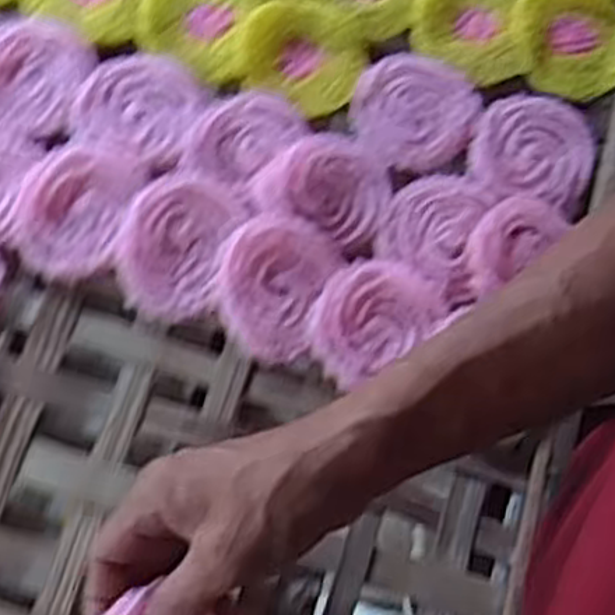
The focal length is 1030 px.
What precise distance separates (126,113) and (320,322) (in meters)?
0.165

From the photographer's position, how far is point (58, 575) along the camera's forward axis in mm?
519

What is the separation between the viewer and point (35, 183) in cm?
56.4

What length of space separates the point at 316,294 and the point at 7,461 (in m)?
0.180

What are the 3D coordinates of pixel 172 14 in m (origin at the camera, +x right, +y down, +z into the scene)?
(-0.080, -0.173, 0.607)

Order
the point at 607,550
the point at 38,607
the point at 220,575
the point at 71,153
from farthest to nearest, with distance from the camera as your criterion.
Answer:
the point at 71,153, the point at 38,607, the point at 220,575, the point at 607,550

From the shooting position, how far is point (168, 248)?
1.837ft

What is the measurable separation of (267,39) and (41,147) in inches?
5.66

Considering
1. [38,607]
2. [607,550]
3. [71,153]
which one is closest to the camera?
[607,550]

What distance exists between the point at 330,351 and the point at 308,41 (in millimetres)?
189

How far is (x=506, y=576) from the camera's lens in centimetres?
53.2

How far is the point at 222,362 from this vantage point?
1.800 feet

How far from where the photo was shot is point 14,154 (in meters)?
0.573

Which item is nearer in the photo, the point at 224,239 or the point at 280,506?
the point at 280,506

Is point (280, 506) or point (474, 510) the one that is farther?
point (474, 510)

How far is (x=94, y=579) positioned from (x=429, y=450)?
160 millimetres

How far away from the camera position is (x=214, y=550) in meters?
0.433

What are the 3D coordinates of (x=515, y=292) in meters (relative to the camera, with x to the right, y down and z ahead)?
(0.094, -0.007, 0.460)

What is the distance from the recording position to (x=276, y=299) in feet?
1.819

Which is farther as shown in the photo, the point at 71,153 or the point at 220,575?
the point at 71,153

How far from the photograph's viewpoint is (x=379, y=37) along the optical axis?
0.611 metres

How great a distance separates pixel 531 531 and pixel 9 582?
0.868 feet

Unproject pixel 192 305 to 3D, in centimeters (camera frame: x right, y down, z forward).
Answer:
(-6.2, -0.1, 55.6)
